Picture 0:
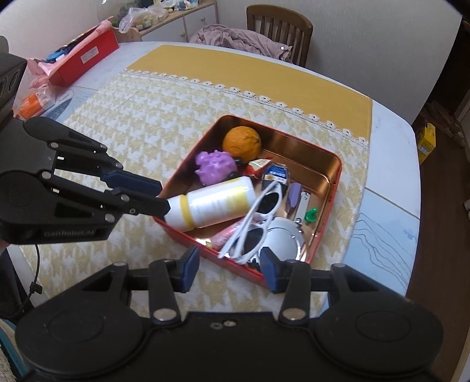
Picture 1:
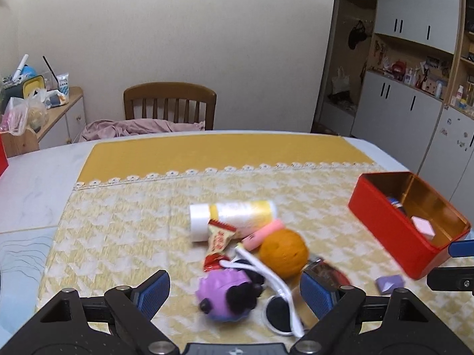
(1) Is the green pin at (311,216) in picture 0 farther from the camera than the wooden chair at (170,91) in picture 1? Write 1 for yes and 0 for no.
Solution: 0
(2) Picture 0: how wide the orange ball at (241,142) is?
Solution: 5.4 centimetres.
